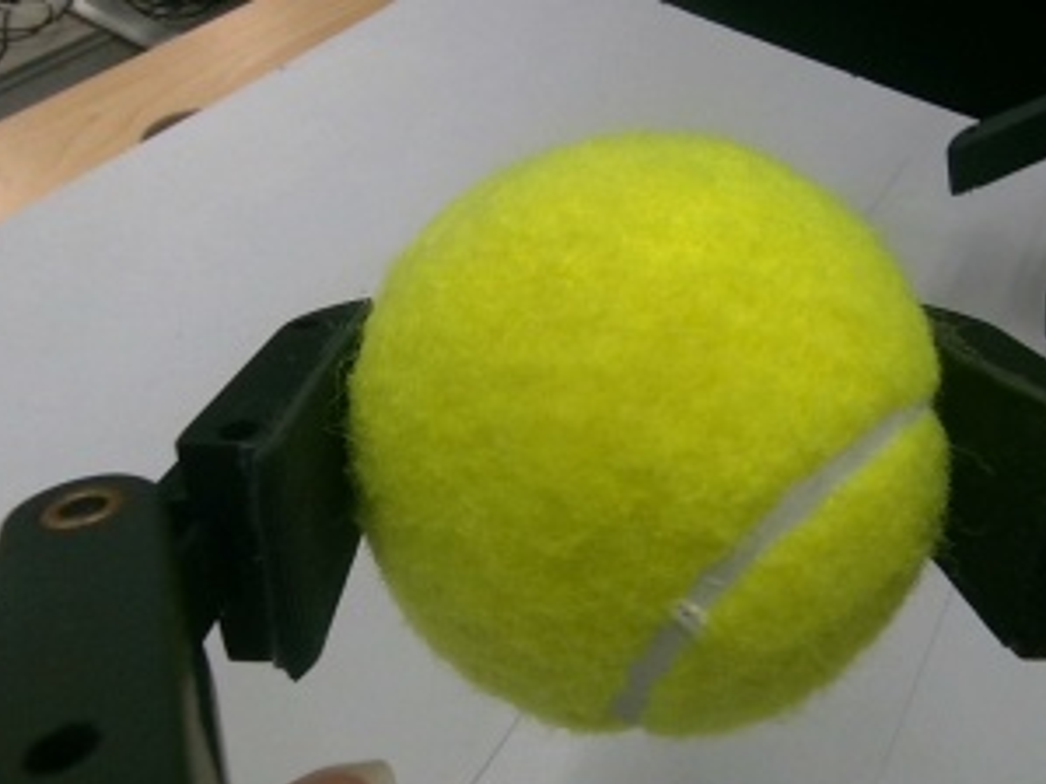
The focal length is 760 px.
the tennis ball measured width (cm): 6.6
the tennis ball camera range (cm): 7.1
